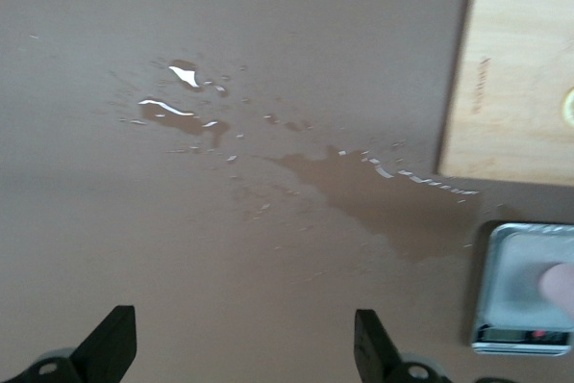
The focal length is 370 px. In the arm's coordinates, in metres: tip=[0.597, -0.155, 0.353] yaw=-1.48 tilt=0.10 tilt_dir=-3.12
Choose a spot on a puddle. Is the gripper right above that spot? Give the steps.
Puddle: pixel (421, 217)
Spot straight below the gripper: (263, 185)
Offset right in the picture ≈ 0.222 m
Offset up in the picture ≈ -0.051 m
Picture right, in the arm's axes = (cos(yaw), sin(yaw)) = (cos(-1.48), sin(-1.48)) = (0.091, -0.996)
Picture up, in the arm's axes = (-sin(yaw), cos(yaw)) = (0.996, 0.091)
Move = offset right * picture right + offset up * picture up = 0.222 * (0.091, -0.996) + (-0.051) * (0.996, 0.091) = (-0.031, -0.226) m
Goal = tip + move = (0.597, -0.155) + (-0.031, -0.226) = (0.566, -0.381) m
Length of the move = sqrt((-0.031)^2 + (-0.226)^2) = 0.228 m
Lined up (within 0.02 m)? 0.228 >= 0.02, so no
